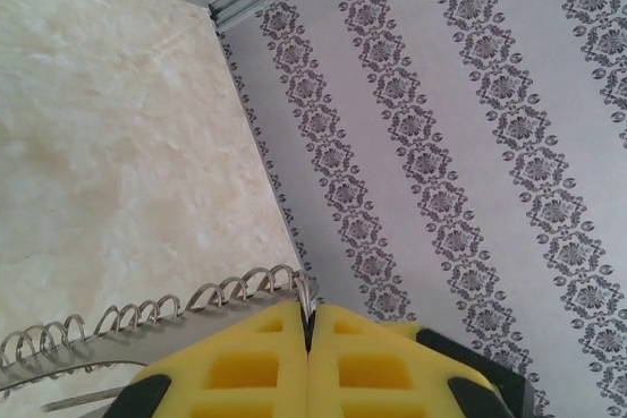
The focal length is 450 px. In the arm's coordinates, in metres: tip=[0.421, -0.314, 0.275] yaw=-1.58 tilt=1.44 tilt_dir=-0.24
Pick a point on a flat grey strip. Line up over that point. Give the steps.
Flat grey strip: pixel (83, 400)
Spot straight below the gripper: left of the image
Error right in the image ≈ 0.120 m
Error up in the image ≈ 0.071 m
Image right, in the arm's axes = (cos(yaw), sin(yaw)) = (cos(-1.58), sin(-1.58)) = (-0.009, -1.000)
Image up, in the arm's axes = (-sin(yaw), cos(yaw)) = (1.000, -0.009)
Move = error right × image right + error up × image up = 0.120 × (-0.009, -1.000) + 0.071 × (1.000, -0.009) = (0.070, -0.121) m
Goal = tip + move = (0.421, -0.314) + (0.070, -0.121) = (0.491, -0.435) m
Distance to move = √(0.070² + (-0.121)²) = 0.140 m
Lined up before moving (within 0.02 m)? 0.140 ≥ 0.02, so no
